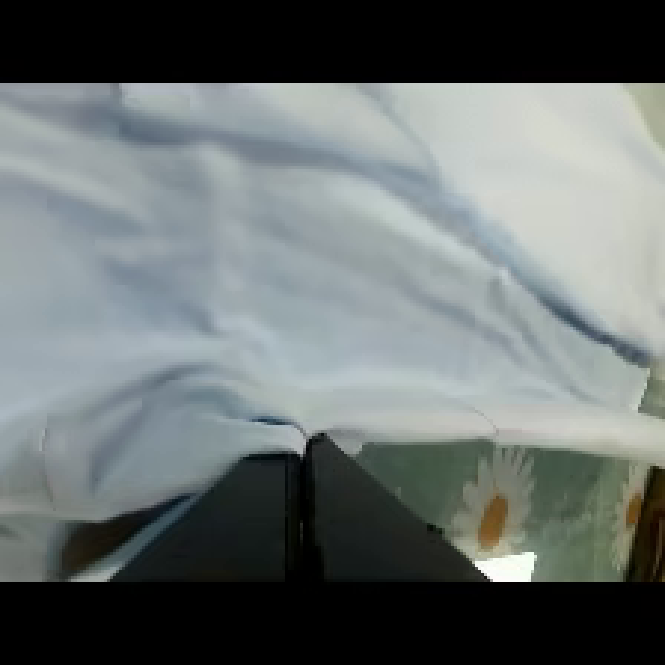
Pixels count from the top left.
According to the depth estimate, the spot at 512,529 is 52.4 cm from the camera.
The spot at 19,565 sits 24.0 cm from the camera.
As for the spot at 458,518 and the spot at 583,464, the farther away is the spot at 583,464.
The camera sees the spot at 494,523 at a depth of 50.0 cm.
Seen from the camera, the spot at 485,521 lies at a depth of 49.0 cm.
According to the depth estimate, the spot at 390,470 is 39.4 cm from the camera.
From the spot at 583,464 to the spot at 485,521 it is 16.3 cm.
